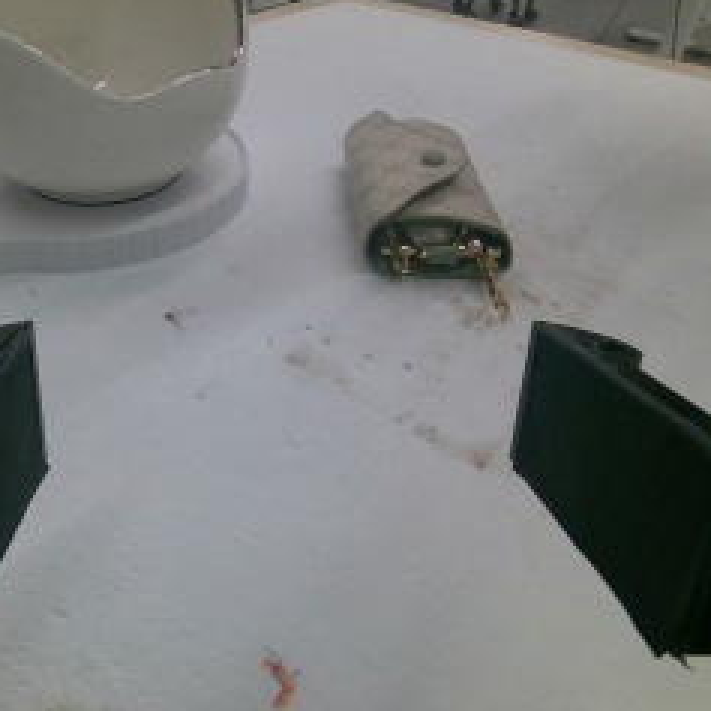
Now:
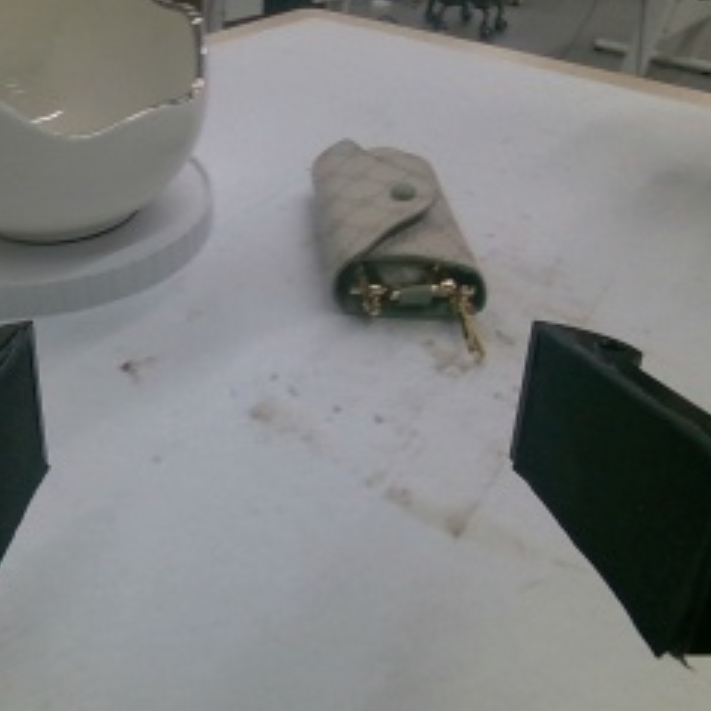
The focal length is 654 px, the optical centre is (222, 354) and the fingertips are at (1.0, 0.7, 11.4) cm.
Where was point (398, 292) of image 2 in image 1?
[426, 252]
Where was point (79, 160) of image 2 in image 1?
[128, 122]
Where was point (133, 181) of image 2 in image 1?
[176, 144]
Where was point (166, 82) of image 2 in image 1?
[208, 52]
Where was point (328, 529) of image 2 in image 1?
[360, 459]
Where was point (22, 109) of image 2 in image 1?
[75, 73]
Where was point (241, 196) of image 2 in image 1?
[275, 167]
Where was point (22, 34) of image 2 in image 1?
[71, 7]
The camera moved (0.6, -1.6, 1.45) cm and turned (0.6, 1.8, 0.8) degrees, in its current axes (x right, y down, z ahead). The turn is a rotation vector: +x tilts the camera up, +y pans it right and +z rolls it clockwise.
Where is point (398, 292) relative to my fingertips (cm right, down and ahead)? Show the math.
Match in image 1: (426, 252)
Lens distortion: small
Without the rotation = (426, 252) rotated by (-0.6, -1.8, -0.8) degrees = (402, 257)
Shift in y = 257 - 292 = -35 px
Pixels from centre = 257 - 354 = -97 px
Depth = (focal length × move down - pixels from centre × move ahead) / shift = (654 × (-1.6) - (-97) × 1.45) / (-35) = (-1046.4 - (-140.65)) / (-35) = -905.75 / (-35) = 25.9 cm
Right of the camera = (x - centre x) × depth / focal length = (398 - 222) × 25.9 / 654 = 7.0 cm
Down from the camera = (y - centre y) × depth / focal length = (292 - 354) × 25.9 / 654 = -2.5 cm
From the fingertips = (right, down, depth) - fingertips = (7.0, -2.5, 25.9) - (1.0, 0.7, 11.4) = (6.0, -3.2, 14.5) cm
Between the fingers? no
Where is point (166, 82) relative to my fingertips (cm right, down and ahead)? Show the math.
Match in image 1: (208, 52)
Lens distortion: small
Without the rotation = (208, 52) rotated by (-0.6, -1.8, -0.8) degrees = (183, 60)
Shift in y = 60 - 82 = -22 px
Pixels from centre = 60 - 354 = -294 px
Depth = (focal length × move down - pixels from centre × move ahead) / shift = (654 × (-1.6) - (-294) × 1.45) / (-22) = (-1046.4 - (-426.3)) / (-22) = -620.1 / (-22) = 28.2 cm
Right of the camera = (x - centre x) × depth / focal length = (166 - 222) × 28.2 / 654 = -2.4 cm
Down from the camera = (y - centre y) × depth / focal length = (82 - 354) × 28.2 / 654 = -11.7 cm
From the fingertips = (right, down, depth) - fingertips = (-2.4, -11.7, 28.2) - (1.0, 0.7, 11.4) = (-3.4, -12.4, 16.8) cm
Between the fingers? no
